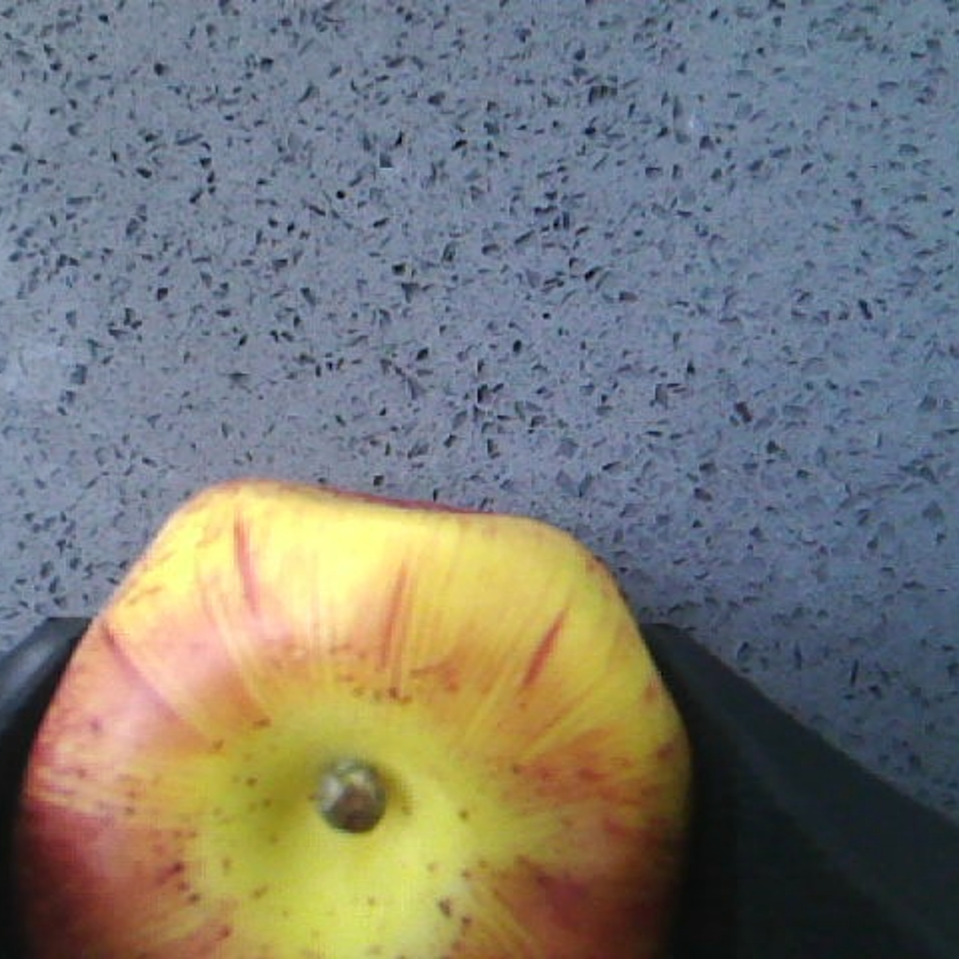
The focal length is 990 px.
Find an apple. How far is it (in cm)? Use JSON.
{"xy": [354, 760], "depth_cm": 9.4}
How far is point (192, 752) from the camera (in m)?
0.088
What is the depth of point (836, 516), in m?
0.149
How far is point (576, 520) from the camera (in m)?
0.161
